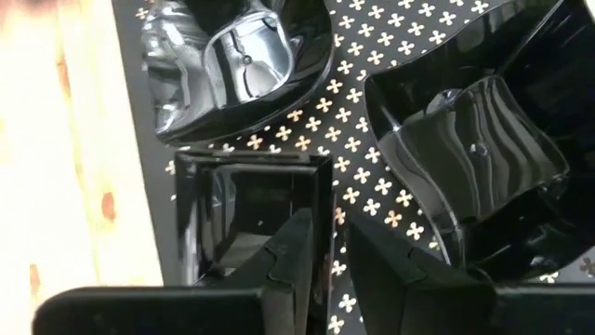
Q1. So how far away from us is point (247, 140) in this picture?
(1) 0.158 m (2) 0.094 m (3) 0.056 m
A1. (1) 0.158 m

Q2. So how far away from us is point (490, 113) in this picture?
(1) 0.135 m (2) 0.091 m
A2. (1) 0.135 m

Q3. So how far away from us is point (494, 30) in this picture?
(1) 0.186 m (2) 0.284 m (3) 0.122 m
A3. (3) 0.122 m

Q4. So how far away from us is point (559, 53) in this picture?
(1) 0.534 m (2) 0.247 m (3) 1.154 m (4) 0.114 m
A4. (4) 0.114 m

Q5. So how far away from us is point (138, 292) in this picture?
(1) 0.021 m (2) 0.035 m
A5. (2) 0.035 m

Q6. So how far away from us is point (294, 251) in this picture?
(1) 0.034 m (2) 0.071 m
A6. (2) 0.071 m

